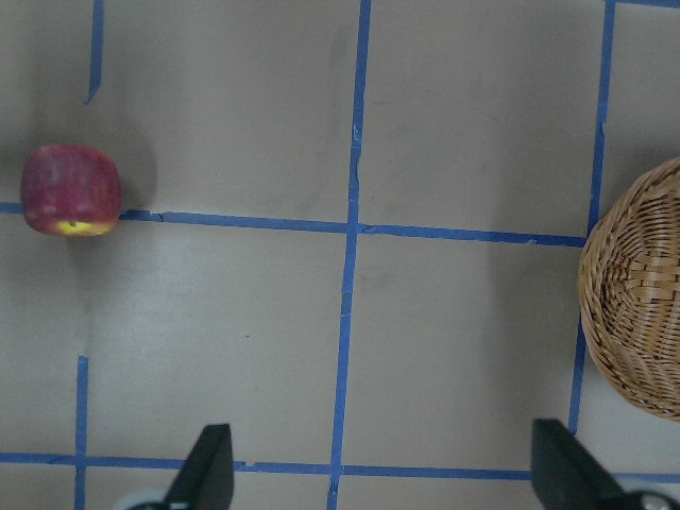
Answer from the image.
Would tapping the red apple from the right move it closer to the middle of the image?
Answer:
no
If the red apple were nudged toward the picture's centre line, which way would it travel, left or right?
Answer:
right
